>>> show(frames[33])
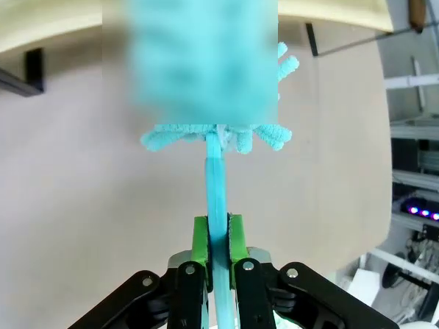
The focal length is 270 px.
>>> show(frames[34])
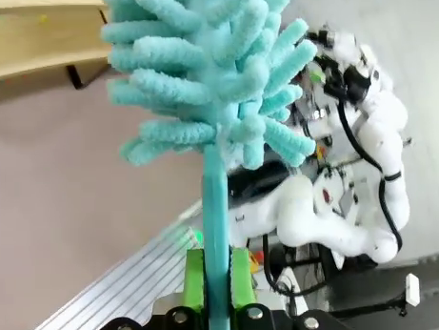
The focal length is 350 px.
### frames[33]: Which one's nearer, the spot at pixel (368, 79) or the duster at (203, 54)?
duster at (203, 54)

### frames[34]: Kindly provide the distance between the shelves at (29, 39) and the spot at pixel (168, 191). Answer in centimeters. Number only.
55.1

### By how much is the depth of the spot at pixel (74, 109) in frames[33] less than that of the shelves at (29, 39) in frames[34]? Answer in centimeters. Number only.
22.4

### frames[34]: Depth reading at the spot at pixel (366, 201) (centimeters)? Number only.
310.7

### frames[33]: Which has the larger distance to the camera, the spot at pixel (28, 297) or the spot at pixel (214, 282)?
spot at pixel (28, 297)

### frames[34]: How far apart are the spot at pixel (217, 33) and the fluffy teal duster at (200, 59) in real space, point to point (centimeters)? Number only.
1.2

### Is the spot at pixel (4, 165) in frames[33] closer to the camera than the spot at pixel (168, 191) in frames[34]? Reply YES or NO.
YES

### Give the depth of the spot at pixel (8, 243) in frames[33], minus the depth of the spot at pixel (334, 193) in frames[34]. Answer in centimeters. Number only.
-219.9

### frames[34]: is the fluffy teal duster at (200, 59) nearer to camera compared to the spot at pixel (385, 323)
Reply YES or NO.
YES

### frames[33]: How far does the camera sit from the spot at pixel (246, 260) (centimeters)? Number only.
11.1

